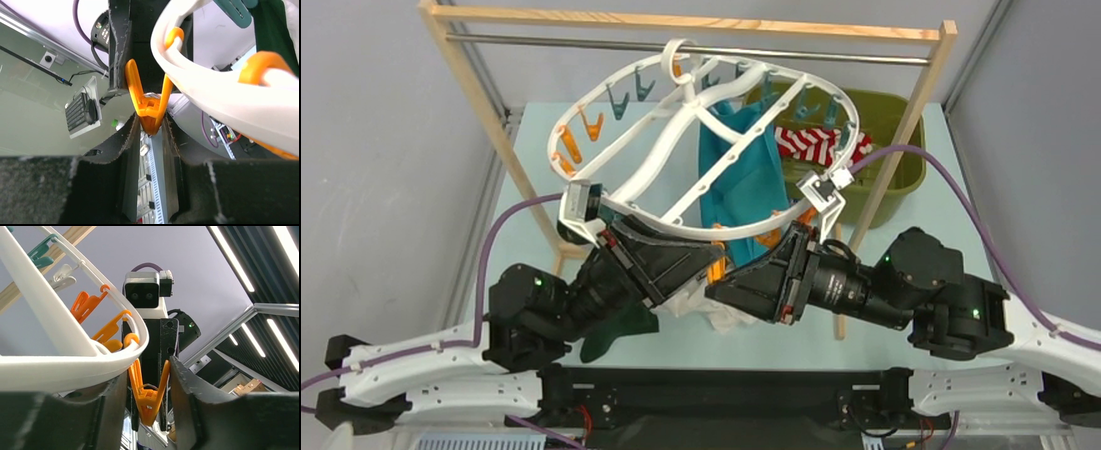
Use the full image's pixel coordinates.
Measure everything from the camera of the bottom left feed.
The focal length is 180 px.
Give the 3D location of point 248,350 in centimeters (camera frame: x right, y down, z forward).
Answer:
(245.9, 36.1, 461.7)

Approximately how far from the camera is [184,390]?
85 millimetres

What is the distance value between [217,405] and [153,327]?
0.17 m

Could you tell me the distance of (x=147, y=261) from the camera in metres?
0.72

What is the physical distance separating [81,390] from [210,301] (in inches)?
31.35

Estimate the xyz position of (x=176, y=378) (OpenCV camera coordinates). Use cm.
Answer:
(1.5, 2.4, 10.9)

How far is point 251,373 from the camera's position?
4759mm

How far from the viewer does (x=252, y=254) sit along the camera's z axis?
2371 millimetres

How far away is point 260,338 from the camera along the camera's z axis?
3.80 m

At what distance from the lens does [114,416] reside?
0.275 feet

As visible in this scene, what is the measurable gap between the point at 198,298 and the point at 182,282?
0.10 meters

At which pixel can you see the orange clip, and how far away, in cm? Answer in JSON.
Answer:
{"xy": [149, 401], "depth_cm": 13.8}

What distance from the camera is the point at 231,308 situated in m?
0.83

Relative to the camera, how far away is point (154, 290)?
0.686 feet

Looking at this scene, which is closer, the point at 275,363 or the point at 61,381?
the point at 61,381

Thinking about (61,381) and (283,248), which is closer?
(61,381)

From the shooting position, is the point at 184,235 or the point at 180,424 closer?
the point at 180,424

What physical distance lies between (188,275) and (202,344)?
0.31 m
